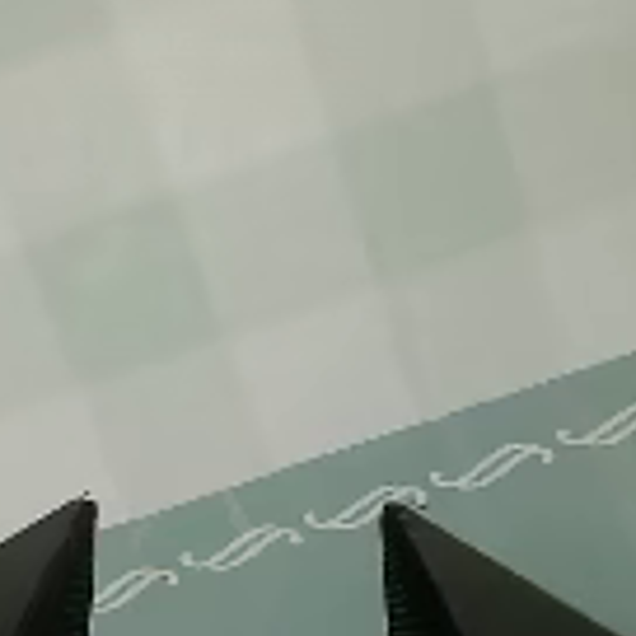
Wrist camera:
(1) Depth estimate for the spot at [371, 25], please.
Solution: 258 mm
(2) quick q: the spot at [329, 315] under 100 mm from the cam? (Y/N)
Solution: N
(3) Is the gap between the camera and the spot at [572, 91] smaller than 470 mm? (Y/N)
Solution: Y
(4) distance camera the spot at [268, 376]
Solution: 282 mm
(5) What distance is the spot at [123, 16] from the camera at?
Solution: 252 mm
